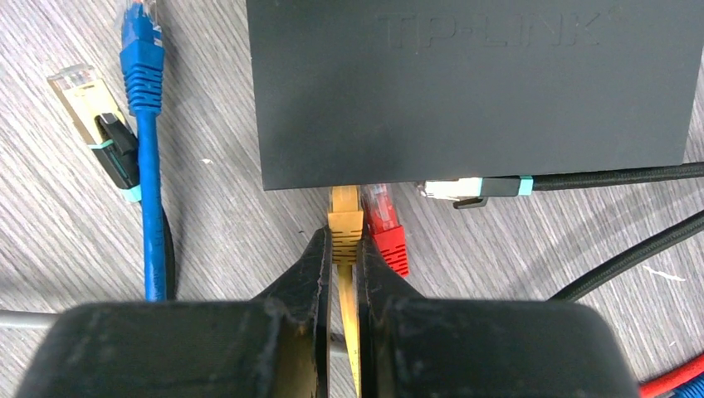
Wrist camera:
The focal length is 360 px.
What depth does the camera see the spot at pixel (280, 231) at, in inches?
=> About 5.9 inches from the camera.
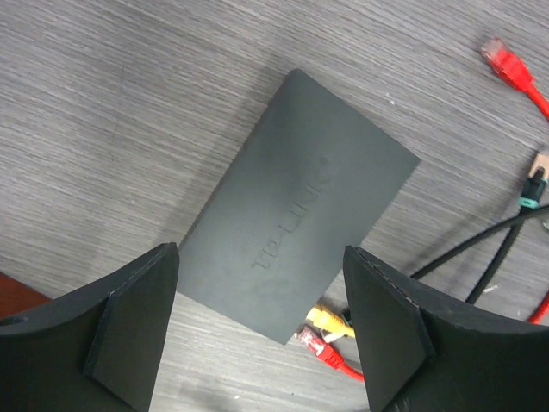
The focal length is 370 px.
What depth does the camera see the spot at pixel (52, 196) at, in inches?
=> About 9.4 inches from the camera.
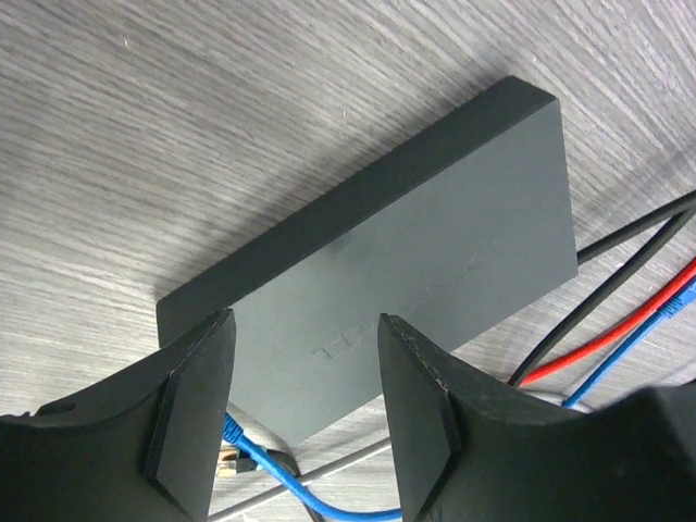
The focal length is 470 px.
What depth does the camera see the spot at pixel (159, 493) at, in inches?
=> About 2.9 inches from the camera.
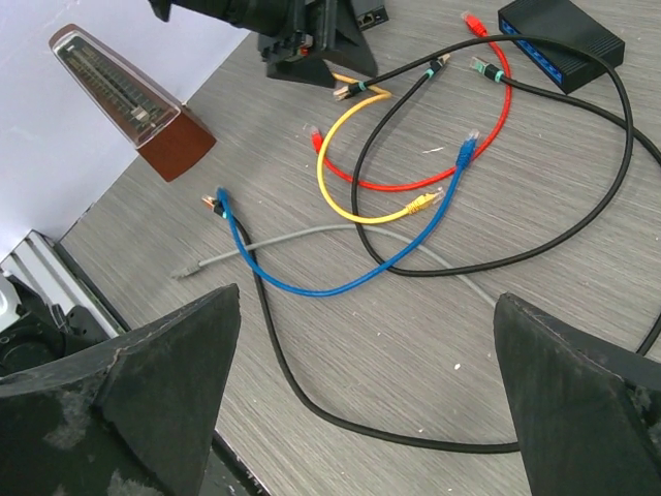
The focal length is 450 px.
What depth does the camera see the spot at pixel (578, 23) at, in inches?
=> About 18.0 inches from the camera.
